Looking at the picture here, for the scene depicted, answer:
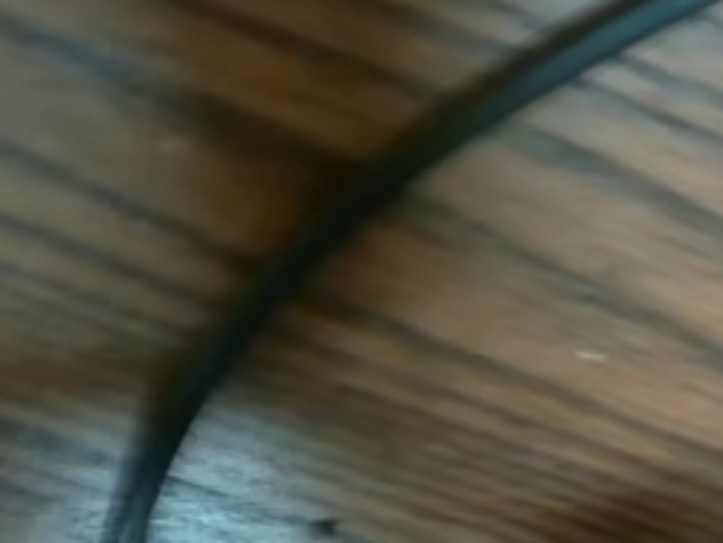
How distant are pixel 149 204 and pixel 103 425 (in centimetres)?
2.2

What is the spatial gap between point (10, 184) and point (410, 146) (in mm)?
34

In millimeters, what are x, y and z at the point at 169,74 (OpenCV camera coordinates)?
(-16, -16, 77)

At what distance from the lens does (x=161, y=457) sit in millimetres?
88

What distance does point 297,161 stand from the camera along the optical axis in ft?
0.263

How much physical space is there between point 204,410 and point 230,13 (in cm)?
3.6

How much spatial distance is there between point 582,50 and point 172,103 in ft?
0.110

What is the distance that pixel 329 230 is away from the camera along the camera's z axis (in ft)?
0.269

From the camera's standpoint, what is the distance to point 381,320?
8.5cm

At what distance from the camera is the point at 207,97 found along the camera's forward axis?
0.078 meters

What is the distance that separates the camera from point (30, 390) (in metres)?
0.085

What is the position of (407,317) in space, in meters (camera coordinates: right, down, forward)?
(0.004, 0.004, 0.085)

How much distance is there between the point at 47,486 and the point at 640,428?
0.057 meters

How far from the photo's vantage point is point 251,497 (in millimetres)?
90

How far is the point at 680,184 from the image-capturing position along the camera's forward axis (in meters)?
0.083

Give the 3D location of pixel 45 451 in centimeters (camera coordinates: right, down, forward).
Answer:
(-3.0, 1.7, 8.7)

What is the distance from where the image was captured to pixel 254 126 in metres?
0.079
